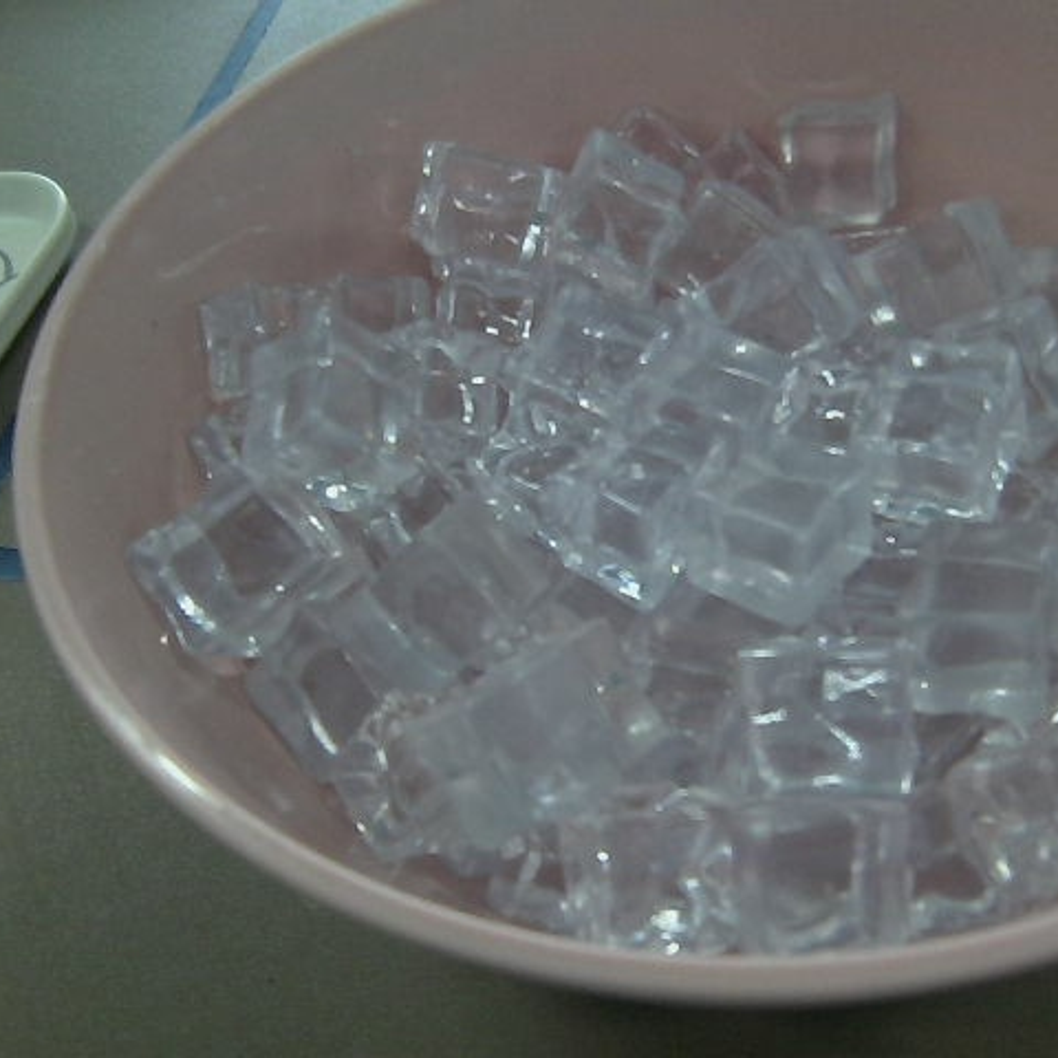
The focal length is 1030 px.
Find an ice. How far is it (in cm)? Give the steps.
Pixel: (836, 142)
Edges: (836, 100), (844, 225)
Size in pixels = sqrt((844 - 836)**2 + (225 - 100)**2) = 125 px
True size ~ 2.6 cm
Distance = focal length * true size / size in pixels = 1030 * 2.6 / 125 = 21.4 cm
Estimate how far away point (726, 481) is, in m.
0.174
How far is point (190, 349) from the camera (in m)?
0.180
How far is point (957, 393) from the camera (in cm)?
17.7
